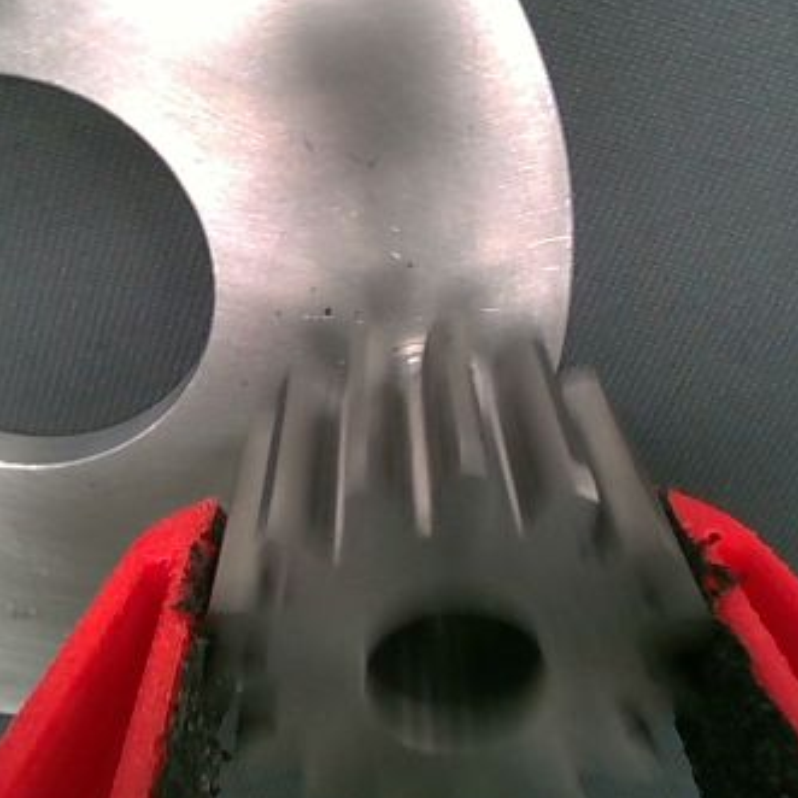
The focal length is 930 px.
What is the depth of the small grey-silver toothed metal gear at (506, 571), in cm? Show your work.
Physical size: about 3.8 cm
Edges: (214, 599), (682, 555)
Size in pixels = sqrt((682 - 214)^2 + (599 - 555)^2) = 470 px
Distance = focal length * physical size / size in pixels = 930 * 3.8 / 470 = 7.5 cm
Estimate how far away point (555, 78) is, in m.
0.107
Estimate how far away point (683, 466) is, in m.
0.127
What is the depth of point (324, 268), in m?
0.109
